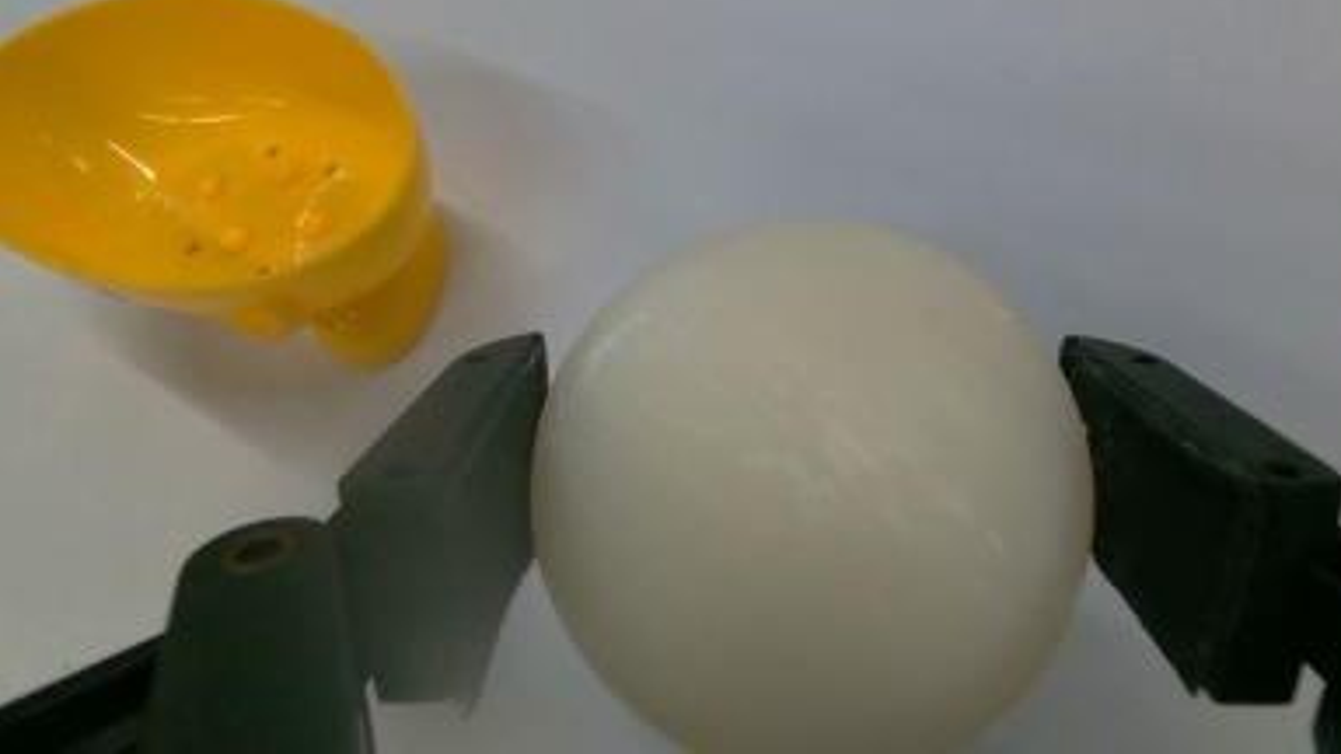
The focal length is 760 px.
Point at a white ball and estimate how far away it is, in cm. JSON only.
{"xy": [808, 476], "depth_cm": 7.5}
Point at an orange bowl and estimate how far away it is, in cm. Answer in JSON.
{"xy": [214, 162], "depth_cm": 20.4}
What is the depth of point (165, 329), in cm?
21.2
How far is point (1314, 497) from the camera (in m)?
0.064
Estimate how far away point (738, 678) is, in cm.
7.4
